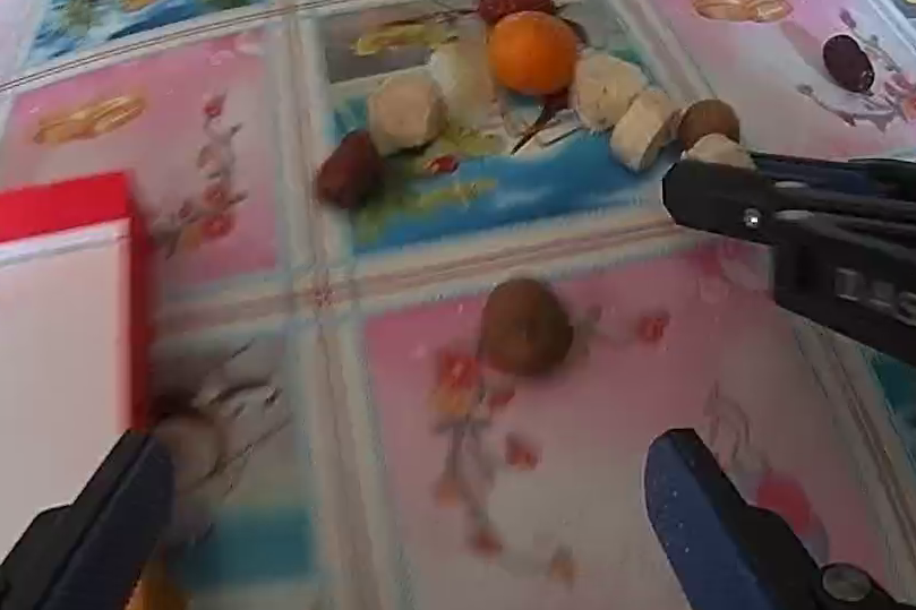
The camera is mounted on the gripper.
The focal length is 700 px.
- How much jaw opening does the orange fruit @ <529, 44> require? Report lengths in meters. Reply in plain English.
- It measures about 0.031 m.
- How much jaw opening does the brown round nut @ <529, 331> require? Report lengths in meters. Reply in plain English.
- It measures about 0.024 m.
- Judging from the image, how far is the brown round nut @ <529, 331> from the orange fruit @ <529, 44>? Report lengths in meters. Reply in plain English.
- Best guess: 0.106 m.
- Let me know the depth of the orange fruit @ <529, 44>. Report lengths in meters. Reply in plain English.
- About 0.228 m from the camera.
